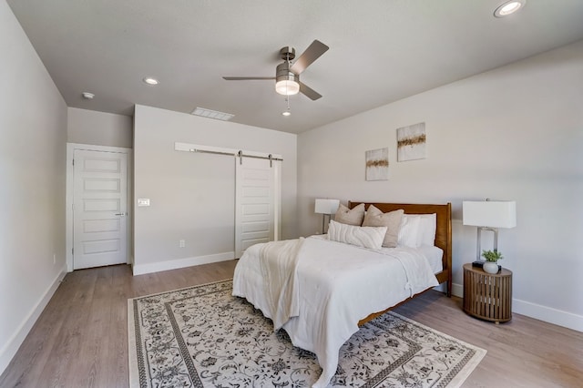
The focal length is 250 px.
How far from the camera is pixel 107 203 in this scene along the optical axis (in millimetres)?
4512

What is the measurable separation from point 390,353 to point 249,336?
4.05ft

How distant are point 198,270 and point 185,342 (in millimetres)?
2131

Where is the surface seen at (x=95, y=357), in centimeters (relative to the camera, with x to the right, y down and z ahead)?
(-158, 132, 200)

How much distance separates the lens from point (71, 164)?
4.22 meters

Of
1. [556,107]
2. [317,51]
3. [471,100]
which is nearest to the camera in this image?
[317,51]

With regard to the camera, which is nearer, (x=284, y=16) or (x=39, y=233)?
(x=284, y=16)

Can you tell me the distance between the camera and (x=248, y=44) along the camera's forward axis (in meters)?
2.39

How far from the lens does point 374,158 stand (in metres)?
4.19

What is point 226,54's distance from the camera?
2.57m

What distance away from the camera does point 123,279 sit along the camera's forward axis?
3.83 m

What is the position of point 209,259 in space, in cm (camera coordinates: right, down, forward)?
(-157, 124, 473)

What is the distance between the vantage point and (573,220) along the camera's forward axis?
2.41 metres

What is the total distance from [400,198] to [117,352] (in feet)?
12.5

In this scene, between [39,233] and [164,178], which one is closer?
[39,233]

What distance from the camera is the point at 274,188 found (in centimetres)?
561

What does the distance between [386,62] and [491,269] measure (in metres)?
2.47

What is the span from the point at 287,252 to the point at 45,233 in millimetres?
2916

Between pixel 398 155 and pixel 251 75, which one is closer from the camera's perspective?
pixel 251 75

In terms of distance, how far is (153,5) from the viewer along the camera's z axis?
1933mm

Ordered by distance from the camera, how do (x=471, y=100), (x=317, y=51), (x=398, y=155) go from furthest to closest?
(x=398, y=155)
(x=471, y=100)
(x=317, y=51)

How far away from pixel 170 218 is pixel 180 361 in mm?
2836

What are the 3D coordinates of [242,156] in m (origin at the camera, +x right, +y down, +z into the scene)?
(-1.00, -0.78, 5.09)
